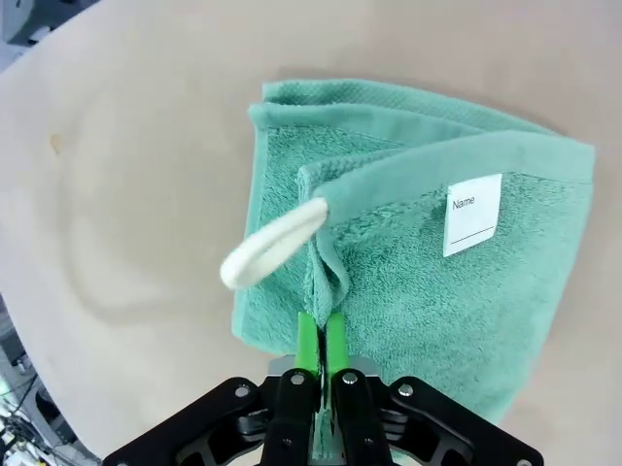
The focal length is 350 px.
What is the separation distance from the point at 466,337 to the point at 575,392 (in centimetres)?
14.0

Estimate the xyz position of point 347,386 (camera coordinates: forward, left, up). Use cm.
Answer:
(9.5, -1.0, -4.2)

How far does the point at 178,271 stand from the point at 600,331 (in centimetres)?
30.6

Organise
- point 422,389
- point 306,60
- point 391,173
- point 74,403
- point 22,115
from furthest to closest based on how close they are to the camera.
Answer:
point 74,403
point 22,115
point 306,60
point 391,173
point 422,389

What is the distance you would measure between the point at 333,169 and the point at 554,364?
0.205 meters

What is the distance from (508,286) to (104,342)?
35.8 centimetres

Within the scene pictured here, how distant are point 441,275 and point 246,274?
0.300ft

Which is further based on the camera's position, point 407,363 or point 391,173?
point 407,363

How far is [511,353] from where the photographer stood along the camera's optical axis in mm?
172

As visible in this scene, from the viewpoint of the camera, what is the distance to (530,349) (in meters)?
0.170

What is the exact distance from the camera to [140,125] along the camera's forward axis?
0.210 metres

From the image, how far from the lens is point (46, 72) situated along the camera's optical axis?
0.214 metres

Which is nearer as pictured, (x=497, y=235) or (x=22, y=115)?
(x=497, y=235)

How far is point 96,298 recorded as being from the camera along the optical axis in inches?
11.24

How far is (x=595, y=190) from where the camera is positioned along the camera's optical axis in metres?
0.153

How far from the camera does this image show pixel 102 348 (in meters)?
0.315

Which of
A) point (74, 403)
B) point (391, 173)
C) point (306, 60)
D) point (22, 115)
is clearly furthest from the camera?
point (74, 403)

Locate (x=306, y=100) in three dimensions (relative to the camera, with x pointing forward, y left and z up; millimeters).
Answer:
(164, 3, 70)

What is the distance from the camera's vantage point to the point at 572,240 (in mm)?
150

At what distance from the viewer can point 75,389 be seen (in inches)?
15.06

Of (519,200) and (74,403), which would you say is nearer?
(519,200)

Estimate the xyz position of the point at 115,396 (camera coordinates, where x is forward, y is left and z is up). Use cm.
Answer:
(34.8, 23.8, -18.7)

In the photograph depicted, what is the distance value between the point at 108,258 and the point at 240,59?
0.194 metres
